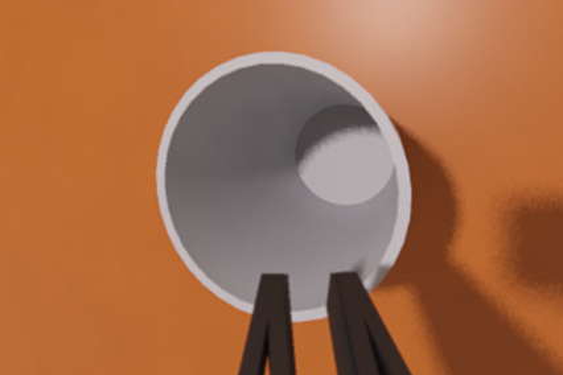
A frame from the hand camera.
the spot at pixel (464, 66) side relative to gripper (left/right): Right.
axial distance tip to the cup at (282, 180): 104mm.
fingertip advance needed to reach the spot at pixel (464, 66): 116mm.
